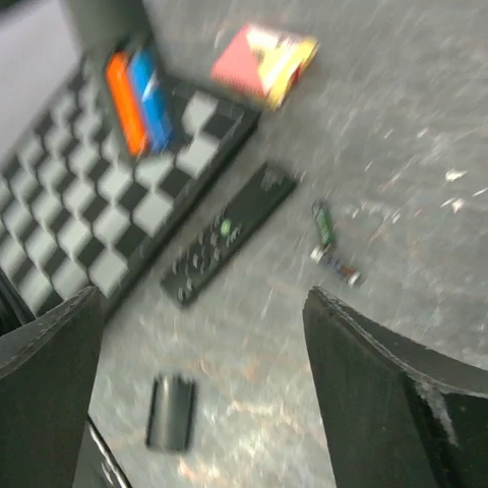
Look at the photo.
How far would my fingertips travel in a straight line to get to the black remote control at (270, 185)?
Roughly 25.2 cm.
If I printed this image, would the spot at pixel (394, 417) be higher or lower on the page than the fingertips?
Lower.
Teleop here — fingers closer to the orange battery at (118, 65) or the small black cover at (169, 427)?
The orange battery.
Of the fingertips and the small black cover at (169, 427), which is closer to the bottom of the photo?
The small black cover at (169, 427).
